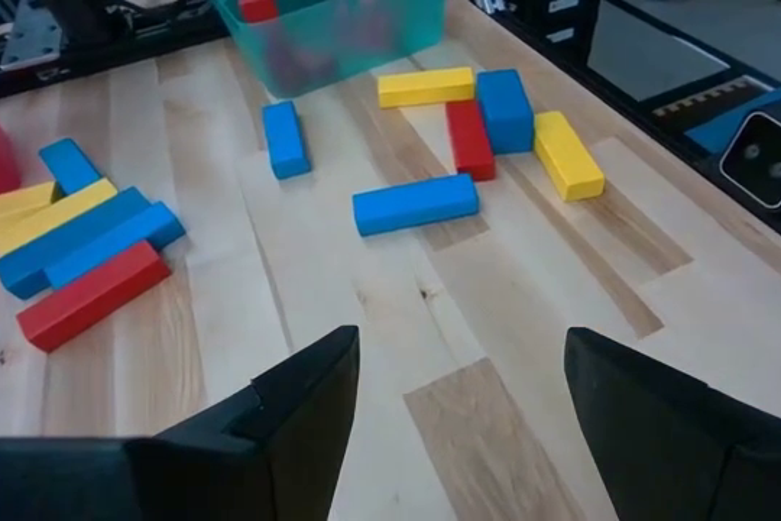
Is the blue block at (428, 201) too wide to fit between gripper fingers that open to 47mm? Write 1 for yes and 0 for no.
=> 0
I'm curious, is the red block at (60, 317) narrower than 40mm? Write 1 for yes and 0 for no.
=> 1
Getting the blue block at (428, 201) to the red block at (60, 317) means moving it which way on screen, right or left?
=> Left.
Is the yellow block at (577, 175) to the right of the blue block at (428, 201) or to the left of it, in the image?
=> Right.
